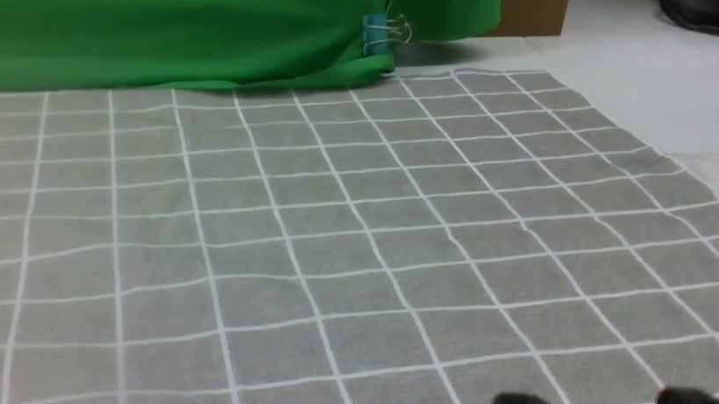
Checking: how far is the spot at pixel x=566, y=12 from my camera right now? approx. 0.872 m
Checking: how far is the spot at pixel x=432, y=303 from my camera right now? approx. 0.402 m
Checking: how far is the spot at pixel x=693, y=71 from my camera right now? approx. 0.747 m
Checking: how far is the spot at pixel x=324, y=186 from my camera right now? approx. 0.496 m
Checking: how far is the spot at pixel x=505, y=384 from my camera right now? approx. 0.356 m
